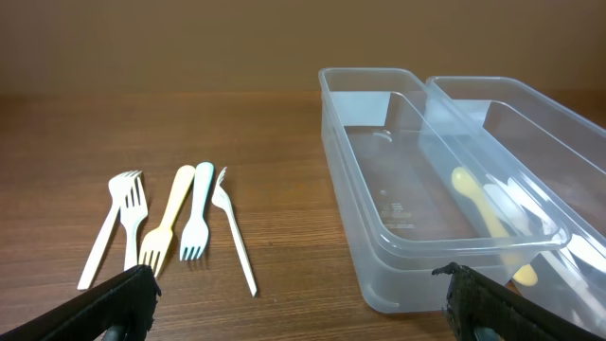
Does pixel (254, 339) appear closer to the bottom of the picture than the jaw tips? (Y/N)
Y.
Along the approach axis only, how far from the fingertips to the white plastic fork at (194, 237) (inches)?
6.7
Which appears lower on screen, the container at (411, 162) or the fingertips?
The fingertips.
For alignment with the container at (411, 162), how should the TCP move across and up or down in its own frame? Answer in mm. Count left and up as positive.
(-148, -103)
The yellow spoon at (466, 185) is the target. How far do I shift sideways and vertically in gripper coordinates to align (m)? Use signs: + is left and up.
(-0.175, -0.086)
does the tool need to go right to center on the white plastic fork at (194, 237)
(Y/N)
N.
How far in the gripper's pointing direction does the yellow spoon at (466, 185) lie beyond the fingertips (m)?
0.219
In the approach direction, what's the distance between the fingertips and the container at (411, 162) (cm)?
31.5
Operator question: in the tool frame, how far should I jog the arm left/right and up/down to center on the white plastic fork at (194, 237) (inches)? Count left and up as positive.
(4.2, -4.6)
